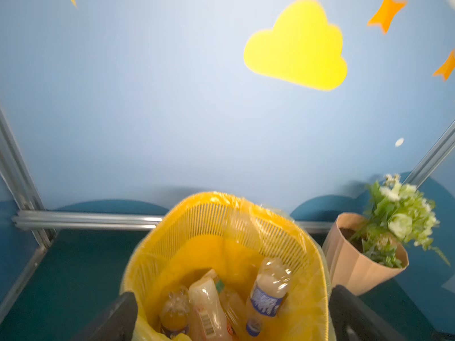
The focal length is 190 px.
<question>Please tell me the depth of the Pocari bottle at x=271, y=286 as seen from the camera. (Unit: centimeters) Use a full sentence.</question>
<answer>Seen from the camera, the Pocari bottle at x=271, y=286 lies at a depth of 34.1 centimetres.</answer>
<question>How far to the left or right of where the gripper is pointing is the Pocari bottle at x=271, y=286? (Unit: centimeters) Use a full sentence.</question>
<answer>Compared with the fingertips, the Pocari bottle at x=271, y=286 sits off to the side by 7.7 centimetres right.</answer>
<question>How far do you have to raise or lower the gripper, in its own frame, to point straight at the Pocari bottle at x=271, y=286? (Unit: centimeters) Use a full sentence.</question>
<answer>The up/down move of the end effector in its own frame that lines it up with the Pocari bottle at x=271, y=286 is 21.4 centimetres down.</answer>
